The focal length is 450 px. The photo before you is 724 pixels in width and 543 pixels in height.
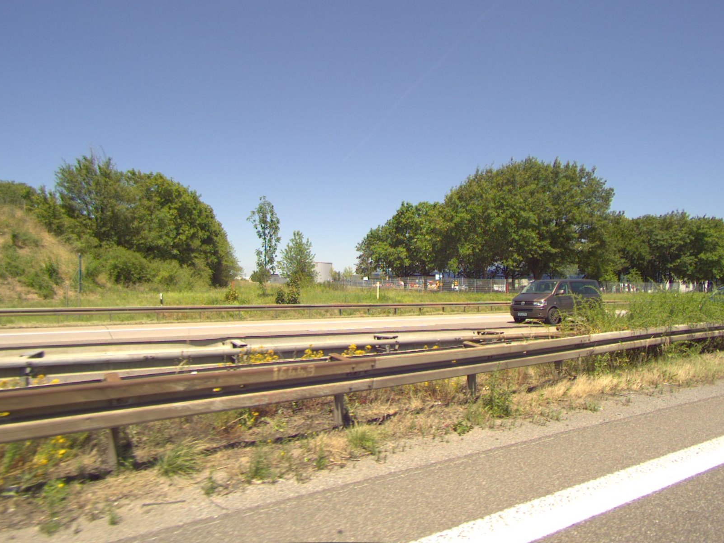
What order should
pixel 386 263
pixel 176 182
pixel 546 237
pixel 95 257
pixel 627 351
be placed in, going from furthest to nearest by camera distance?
pixel 386 263 > pixel 546 237 > pixel 176 182 > pixel 95 257 > pixel 627 351

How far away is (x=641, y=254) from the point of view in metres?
80.6

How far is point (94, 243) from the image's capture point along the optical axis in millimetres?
34353

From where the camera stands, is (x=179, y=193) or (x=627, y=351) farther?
(x=179, y=193)

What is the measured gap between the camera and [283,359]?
165 inches

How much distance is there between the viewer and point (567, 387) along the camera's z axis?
19.6ft

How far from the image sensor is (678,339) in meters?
9.40

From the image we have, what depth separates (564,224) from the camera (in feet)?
180

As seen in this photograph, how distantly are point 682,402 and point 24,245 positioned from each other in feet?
104

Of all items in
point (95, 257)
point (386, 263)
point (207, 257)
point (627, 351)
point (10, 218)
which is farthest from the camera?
point (386, 263)

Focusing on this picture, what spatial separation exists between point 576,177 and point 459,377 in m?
61.9

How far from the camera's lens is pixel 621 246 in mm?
82367

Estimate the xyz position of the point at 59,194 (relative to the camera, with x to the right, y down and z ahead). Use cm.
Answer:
(-2413, -591, 3444)

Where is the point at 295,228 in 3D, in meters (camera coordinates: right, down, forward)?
(-7.93, -4.90, 52.67)

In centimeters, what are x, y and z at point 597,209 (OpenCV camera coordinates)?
(2871, -729, 5611)

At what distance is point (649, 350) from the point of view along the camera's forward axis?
840cm

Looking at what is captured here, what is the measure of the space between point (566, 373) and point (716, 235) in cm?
9449

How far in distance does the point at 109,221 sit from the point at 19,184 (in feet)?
110

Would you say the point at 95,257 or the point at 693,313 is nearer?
the point at 693,313

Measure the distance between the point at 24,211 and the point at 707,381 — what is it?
3763 centimetres

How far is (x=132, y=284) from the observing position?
32323 mm

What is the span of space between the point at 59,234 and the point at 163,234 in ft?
31.7

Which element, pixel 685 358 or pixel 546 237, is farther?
pixel 546 237
